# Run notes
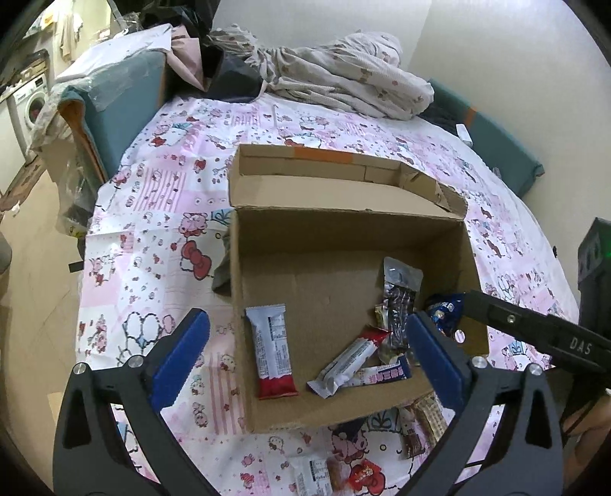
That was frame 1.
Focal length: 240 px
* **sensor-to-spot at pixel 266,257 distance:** 28 centimeters
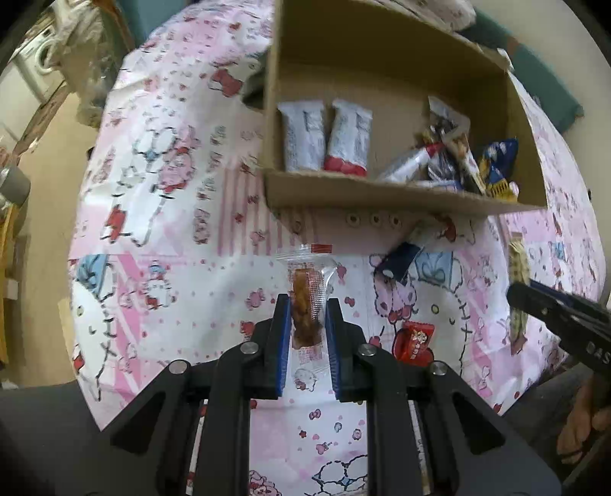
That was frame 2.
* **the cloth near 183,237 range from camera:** 17 centimeters
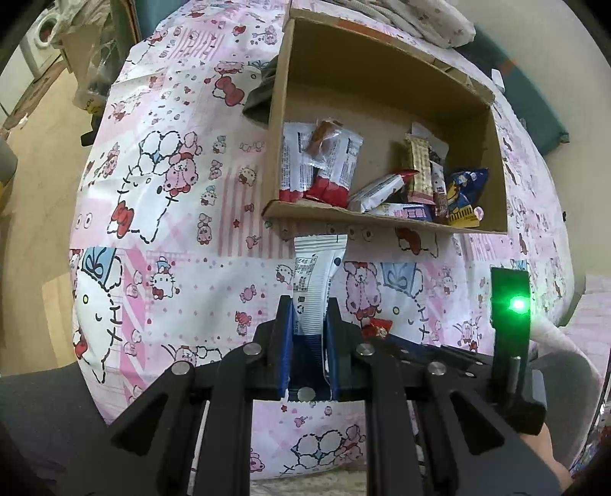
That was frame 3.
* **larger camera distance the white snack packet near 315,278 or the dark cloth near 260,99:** the dark cloth
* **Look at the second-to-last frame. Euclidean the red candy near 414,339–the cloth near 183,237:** 21 centimeters
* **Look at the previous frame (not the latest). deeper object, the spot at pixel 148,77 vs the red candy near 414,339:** the spot at pixel 148,77
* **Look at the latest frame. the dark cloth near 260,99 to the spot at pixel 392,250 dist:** 24 centimeters
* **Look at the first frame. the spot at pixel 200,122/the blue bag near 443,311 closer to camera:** the blue bag near 443,311
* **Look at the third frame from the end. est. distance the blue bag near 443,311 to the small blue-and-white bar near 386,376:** 11 centimeters
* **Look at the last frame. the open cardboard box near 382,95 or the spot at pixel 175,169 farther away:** the open cardboard box near 382,95
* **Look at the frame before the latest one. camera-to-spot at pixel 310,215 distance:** 20 centimeters
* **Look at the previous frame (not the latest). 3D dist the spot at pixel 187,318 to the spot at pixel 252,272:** 6 centimeters
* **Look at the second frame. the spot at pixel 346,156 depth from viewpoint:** 19 centimeters
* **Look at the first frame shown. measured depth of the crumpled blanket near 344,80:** 75 centimeters
